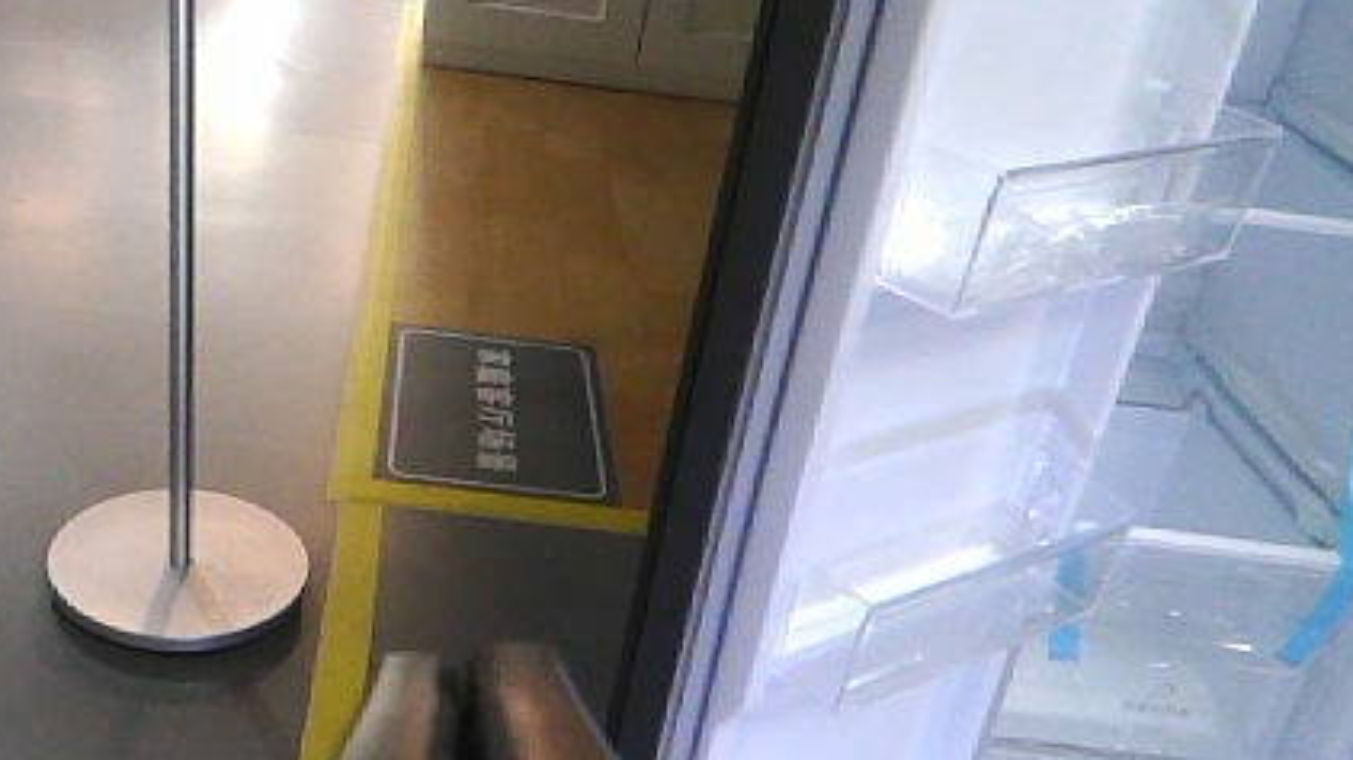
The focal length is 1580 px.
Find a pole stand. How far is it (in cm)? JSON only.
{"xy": [113, 575], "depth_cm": 165.0}
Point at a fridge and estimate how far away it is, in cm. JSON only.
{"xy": [1088, 460], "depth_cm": 110.8}
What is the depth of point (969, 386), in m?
1.010
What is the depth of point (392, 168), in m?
2.965
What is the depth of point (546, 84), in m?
3.598
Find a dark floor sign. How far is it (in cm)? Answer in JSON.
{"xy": [488, 412], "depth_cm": 214.3}
